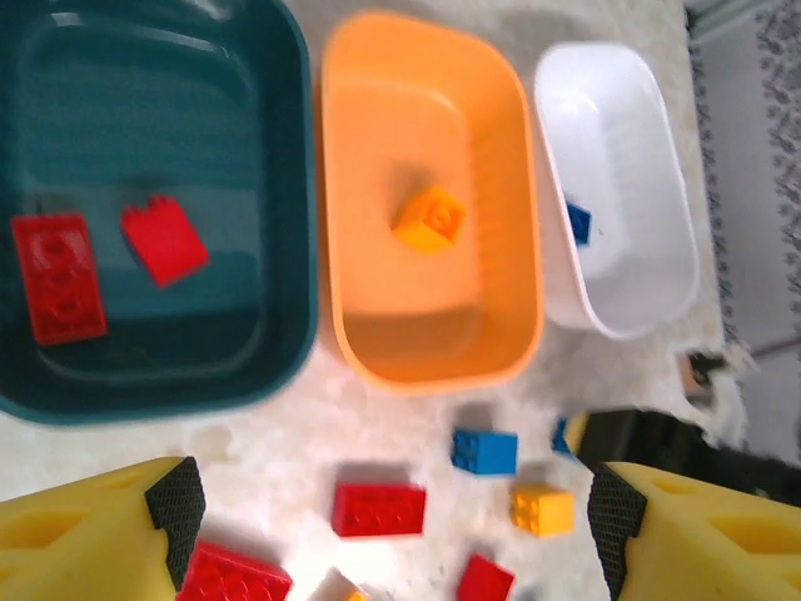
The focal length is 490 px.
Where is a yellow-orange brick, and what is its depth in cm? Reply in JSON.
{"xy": [541, 506], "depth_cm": 39.1}
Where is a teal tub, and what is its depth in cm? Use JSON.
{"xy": [134, 99], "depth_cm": 29.8}
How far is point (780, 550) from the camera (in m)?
0.066
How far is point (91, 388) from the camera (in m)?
0.270
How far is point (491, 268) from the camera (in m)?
0.397
